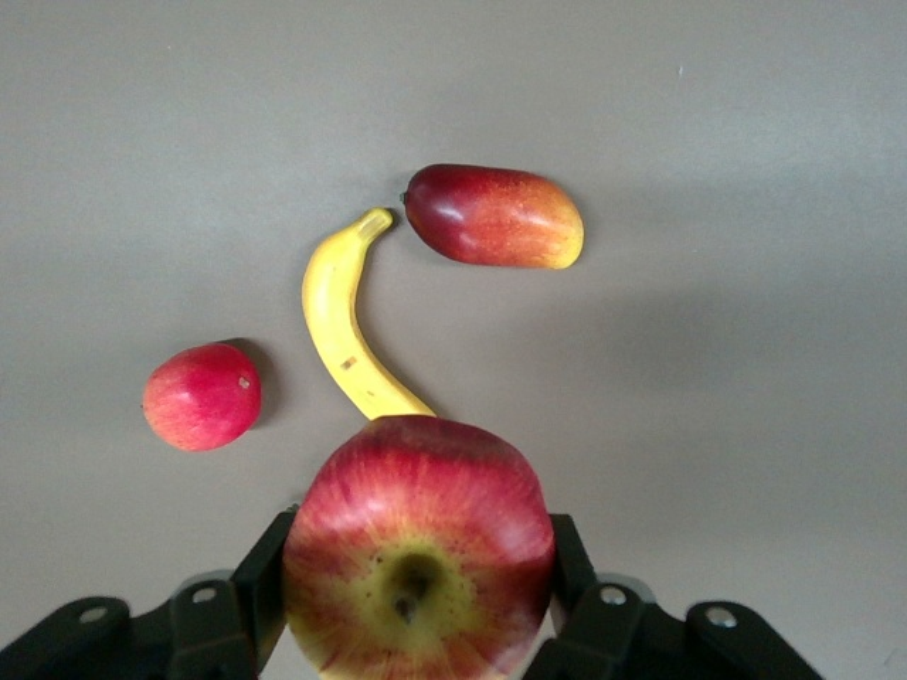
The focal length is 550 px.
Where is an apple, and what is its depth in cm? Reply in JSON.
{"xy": [420, 544], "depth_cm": 11.5}
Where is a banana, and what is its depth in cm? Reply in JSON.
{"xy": [332, 276], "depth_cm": 37.6}
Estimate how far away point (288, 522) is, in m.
0.145
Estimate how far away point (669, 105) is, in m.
0.374
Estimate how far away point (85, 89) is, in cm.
38.1
